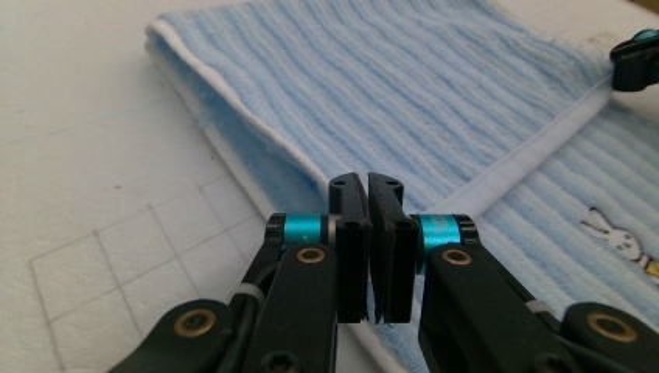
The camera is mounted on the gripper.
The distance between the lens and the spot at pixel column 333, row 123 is 180 millimetres.
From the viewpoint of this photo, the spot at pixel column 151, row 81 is 175 millimetres away.
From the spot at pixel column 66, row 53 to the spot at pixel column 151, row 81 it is 48 millimetres.
